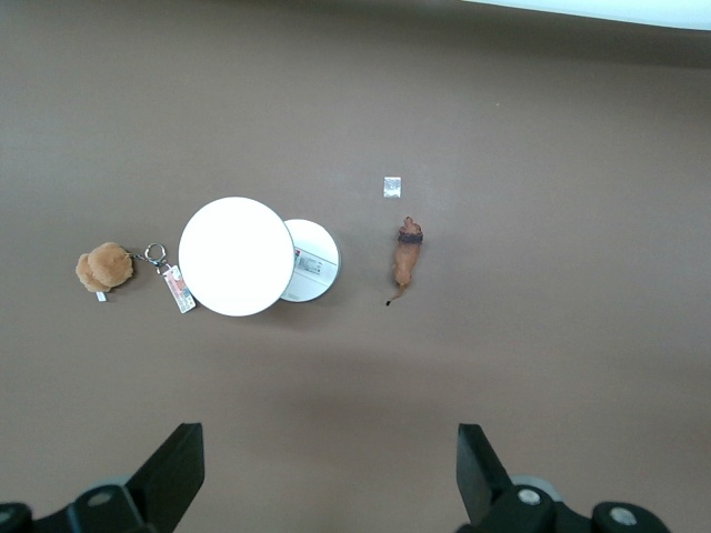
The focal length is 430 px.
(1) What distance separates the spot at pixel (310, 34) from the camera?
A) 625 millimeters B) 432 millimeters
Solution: A)
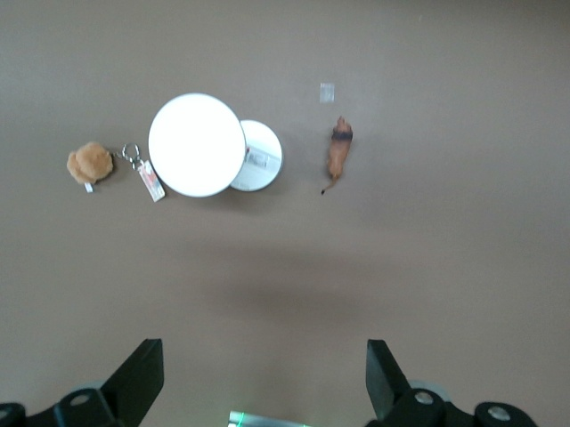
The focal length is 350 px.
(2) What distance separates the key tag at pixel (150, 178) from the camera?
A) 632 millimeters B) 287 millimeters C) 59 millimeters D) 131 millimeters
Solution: A)
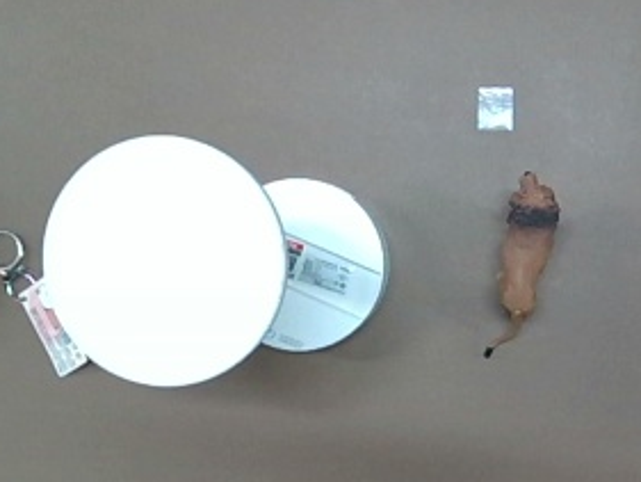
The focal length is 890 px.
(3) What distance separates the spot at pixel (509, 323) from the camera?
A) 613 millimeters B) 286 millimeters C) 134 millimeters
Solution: A)
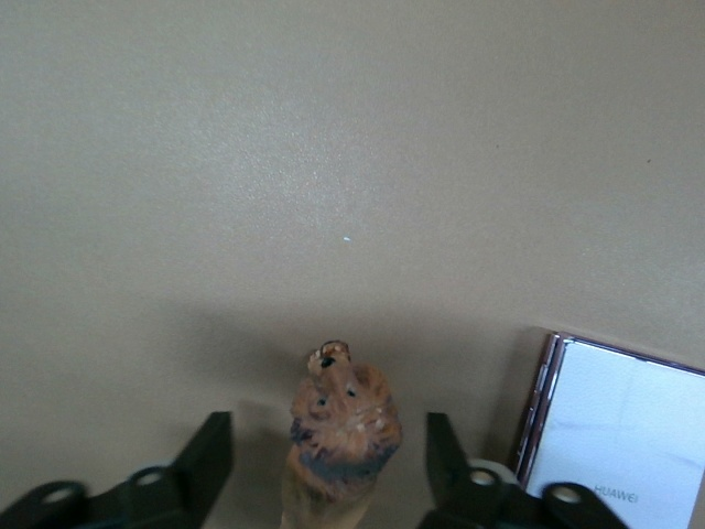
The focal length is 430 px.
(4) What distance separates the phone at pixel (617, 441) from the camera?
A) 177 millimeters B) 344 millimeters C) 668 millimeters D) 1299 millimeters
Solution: A)
